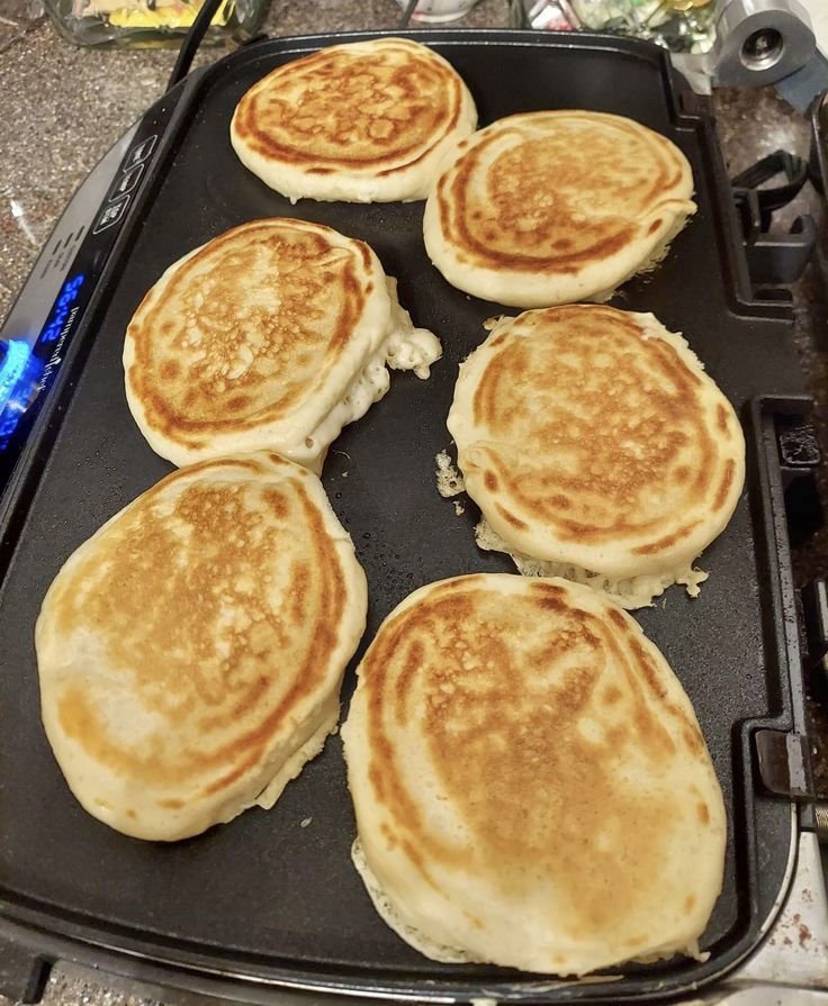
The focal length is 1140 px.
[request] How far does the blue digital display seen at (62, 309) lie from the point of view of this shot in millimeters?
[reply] 385 millimetres
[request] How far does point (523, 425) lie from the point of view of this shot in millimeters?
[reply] 345 millimetres
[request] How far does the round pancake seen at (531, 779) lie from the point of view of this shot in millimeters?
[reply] 299 millimetres
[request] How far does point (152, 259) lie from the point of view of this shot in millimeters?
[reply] 396 millimetres
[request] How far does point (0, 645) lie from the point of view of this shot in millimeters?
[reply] 338 millimetres
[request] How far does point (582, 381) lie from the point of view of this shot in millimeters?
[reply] 350 millimetres
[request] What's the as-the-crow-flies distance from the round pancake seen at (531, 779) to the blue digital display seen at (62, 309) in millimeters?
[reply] 221 millimetres
